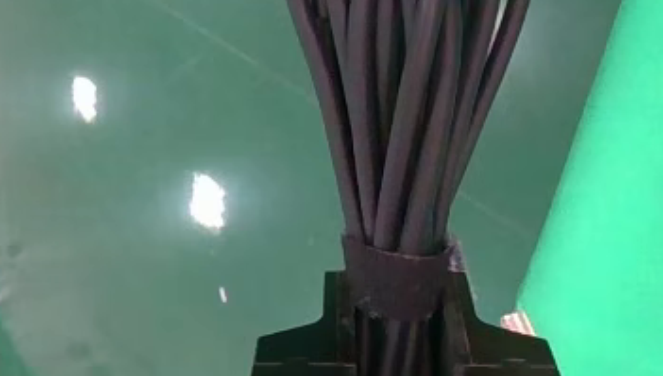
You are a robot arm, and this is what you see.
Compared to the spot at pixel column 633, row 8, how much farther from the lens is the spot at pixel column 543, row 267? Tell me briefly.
Just about 2.6 in.

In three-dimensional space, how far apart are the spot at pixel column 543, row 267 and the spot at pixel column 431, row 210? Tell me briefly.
Estimated: 13.5 in.

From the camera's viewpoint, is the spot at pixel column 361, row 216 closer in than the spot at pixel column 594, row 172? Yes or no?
Yes

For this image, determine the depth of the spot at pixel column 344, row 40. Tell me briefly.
5.5 in or so.

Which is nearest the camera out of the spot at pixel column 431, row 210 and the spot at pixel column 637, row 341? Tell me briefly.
The spot at pixel column 431, row 210, by the look of it.

